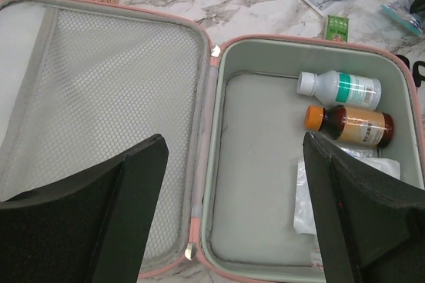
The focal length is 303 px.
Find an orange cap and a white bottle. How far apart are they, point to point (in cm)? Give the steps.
Orange cap: at (314, 118), depth ≈ 36.0 cm
White bottle: at (343, 87), depth ≈ 37.0 cm
Gap in the image plane ≈ 5.3 cm
Depth gap = 37.0 − 36.0 = 1.0 cm
Total distance = √(gap in the image plane² + depth gap²) = √(5.3² + 1.0²) = 5.4 cm
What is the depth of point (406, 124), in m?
0.334
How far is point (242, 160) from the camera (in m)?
0.363
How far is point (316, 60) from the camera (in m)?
0.376
